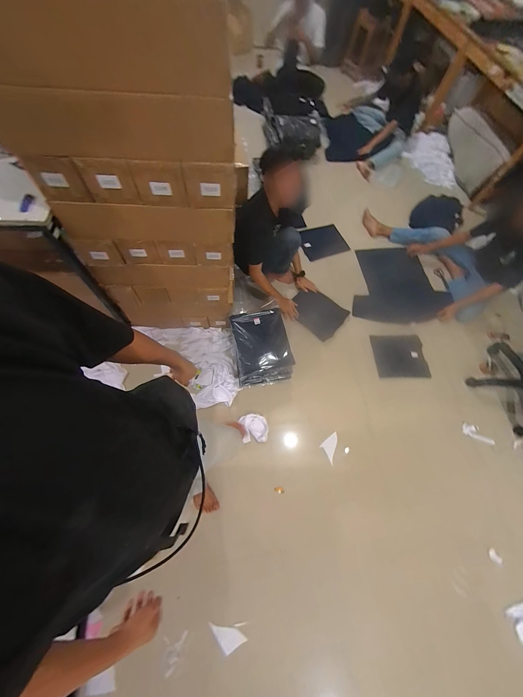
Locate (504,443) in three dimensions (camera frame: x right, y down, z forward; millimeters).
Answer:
(1431, 561, 1506)

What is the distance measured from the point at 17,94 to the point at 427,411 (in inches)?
82.65

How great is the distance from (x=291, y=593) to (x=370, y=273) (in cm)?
225.5

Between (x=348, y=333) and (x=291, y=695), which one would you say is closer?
(x=291, y=695)

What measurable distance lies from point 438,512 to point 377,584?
18.88 inches

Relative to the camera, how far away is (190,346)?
160.3 centimetres

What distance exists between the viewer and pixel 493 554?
49.10 inches

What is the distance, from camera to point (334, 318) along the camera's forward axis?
6.195 ft

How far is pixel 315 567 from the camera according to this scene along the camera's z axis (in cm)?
125.0

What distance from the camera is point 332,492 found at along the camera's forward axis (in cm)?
137.6

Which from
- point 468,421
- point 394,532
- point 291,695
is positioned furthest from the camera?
point 468,421

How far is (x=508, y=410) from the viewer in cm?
159.4

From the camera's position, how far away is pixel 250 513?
1.35 metres

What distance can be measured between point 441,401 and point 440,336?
47.4 centimetres

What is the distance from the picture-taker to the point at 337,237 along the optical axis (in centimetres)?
200.3

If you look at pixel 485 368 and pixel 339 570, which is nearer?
pixel 339 570

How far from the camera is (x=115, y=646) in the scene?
18.97 inches

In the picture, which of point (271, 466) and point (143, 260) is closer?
point (143, 260)

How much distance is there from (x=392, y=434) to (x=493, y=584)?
0.77m

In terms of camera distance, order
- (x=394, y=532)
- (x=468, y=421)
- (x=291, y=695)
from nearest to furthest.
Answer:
(x=291, y=695)
(x=394, y=532)
(x=468, y=421)

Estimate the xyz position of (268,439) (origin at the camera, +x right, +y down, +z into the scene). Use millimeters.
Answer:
(41, 513, 1448)

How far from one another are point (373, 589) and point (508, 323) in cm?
209.3

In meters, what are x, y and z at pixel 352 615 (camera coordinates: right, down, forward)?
(0.432, 1.274, 1.220)
